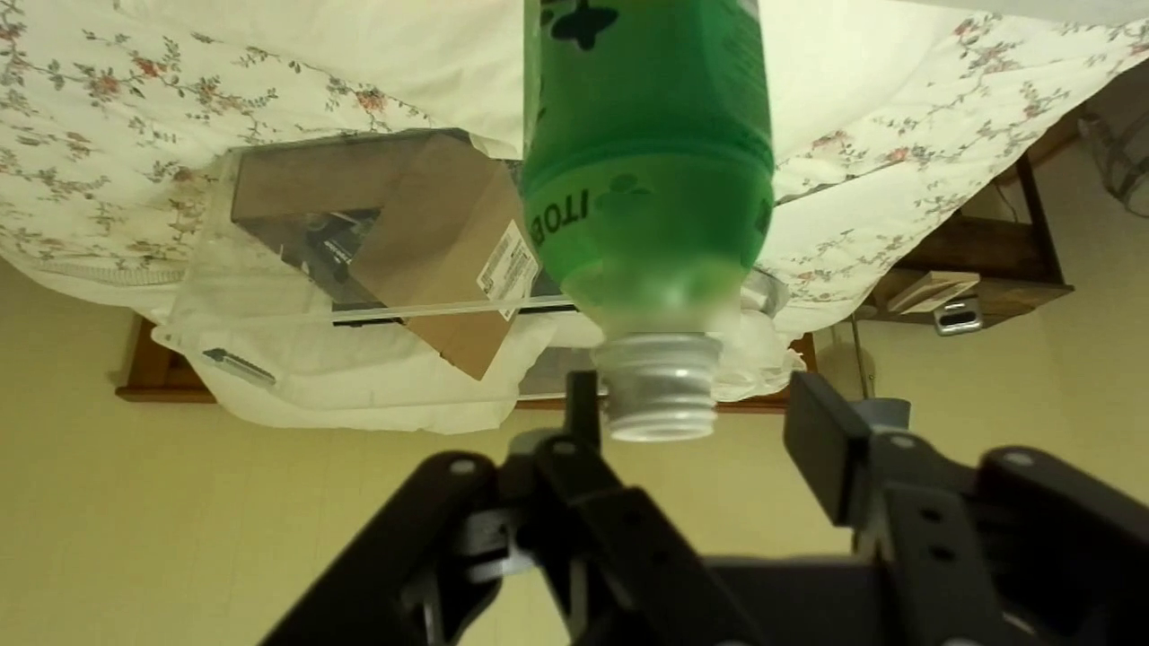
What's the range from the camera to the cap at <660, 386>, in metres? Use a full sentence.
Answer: The cap at <660, 386> lies at roughly 0.15 m from the camera.
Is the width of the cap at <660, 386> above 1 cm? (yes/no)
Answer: Yes.
